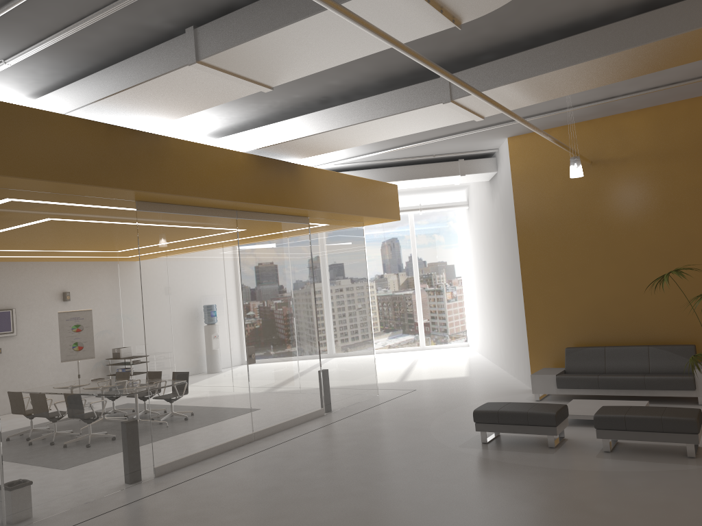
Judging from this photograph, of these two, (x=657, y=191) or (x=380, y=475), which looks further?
(x=657, y=191)

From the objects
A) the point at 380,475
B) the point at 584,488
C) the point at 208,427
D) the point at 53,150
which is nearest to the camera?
the point at 584,488

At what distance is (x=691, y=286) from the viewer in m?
9.35

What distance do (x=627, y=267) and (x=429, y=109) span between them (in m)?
4.87

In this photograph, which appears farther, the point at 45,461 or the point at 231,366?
the point at 231,366

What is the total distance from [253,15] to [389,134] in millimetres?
3410

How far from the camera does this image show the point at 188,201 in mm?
7661

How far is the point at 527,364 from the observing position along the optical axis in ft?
35.8

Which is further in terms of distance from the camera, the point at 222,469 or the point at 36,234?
the point at 222,469

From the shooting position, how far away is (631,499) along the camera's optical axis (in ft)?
17.1

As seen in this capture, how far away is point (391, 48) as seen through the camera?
6.43m

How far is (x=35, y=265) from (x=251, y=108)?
11.0 feet

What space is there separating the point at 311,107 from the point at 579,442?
5.39 metres

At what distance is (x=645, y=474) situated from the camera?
579cm

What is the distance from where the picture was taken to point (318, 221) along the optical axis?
1038 cm

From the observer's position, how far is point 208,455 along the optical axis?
7835mm

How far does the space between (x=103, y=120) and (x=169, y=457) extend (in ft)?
13.2

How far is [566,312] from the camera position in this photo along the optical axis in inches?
408

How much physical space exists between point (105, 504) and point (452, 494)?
11.6ft

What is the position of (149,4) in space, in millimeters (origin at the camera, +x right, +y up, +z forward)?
(-1675, 2154, 5061)

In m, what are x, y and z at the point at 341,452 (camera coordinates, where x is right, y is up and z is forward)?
(-0.12, -2.36, 7.55)

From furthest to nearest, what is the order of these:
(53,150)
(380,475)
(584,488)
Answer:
(380,475) > (53,150) > (584,488)

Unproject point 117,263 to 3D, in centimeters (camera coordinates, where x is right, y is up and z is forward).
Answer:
(-268, 0, 699)
